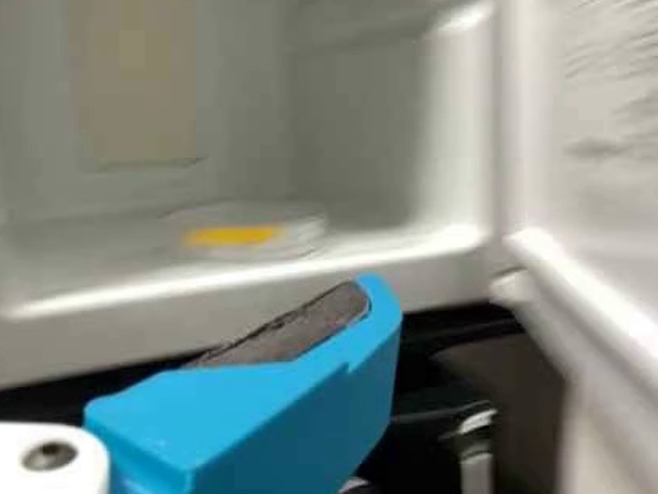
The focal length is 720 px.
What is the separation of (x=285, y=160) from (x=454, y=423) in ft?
1.08

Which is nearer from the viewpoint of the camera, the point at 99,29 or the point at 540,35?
the point at 540,35

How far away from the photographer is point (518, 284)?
40.6 cm

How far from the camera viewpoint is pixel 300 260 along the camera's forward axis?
0.37 meters

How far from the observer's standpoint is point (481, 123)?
0.41 meters

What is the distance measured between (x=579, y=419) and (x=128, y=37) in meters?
0.42

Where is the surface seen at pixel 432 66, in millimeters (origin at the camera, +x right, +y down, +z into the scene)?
(63, -110, 438)

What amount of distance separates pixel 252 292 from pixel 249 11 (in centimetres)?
33.1

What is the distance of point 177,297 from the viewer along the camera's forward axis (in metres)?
0.34

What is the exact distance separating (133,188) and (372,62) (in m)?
0.22

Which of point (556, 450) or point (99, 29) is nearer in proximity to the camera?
point (556, 450)

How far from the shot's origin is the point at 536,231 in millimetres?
363

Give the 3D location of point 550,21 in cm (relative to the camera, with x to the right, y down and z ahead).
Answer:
(9.7, -9.9, 32.0)

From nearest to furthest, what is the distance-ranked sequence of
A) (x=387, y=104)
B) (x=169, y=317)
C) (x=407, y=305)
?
(x=169, y=317) → (x=407, y=305) → (x=387, y=104)

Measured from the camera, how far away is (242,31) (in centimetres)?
59.7

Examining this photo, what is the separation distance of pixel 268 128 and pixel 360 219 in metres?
0.17

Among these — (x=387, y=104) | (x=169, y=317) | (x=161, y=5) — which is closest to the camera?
(x=169, y=317)

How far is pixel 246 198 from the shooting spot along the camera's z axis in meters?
0.62

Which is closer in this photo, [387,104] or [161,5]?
[387,104]

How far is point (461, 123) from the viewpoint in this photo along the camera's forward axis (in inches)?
16.52

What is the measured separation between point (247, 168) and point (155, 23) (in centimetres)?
14.3

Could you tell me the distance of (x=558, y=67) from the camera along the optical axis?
12.35 inches

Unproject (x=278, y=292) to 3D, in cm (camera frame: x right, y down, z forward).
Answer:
(-2.5, 2.3, 35.8)
